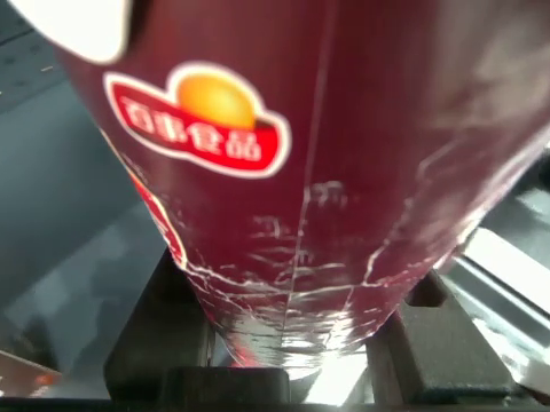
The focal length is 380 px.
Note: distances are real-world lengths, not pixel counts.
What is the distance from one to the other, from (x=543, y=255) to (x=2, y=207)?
57.1 centimetres

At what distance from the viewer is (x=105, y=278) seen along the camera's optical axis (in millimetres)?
255

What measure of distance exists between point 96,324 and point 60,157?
5.75 inches

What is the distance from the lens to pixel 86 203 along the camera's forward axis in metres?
0.281

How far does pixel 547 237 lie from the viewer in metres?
0.475

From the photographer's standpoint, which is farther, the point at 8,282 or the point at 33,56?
the point at 33,56

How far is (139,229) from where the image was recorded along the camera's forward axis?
0.279 metres

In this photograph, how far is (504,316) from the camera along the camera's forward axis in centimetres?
44.6

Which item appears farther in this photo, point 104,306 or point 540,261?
point 540,261

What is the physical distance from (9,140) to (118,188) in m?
0.106

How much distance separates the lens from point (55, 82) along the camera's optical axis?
0.340 meters

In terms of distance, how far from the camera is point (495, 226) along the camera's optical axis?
0.456m

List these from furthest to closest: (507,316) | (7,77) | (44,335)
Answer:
1. (507,316)
2. (7,77)
3. (44,335)

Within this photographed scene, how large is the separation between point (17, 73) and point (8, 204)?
0.394 feet

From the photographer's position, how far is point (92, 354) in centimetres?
23.0

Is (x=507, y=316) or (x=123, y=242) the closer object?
(x=123, y=242)

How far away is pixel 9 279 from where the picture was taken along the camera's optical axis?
24.2 cm

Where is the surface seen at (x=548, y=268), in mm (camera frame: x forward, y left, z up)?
(469, -332, -76)

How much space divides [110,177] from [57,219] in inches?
2.01

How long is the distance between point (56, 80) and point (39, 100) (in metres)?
0.027

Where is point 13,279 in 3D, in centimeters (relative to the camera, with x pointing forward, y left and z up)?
(24.3, 17.9, -5.0)

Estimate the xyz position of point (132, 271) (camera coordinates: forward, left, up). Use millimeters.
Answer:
(261, 102, -47)

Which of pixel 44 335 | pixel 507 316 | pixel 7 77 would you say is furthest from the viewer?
pixel 507 316
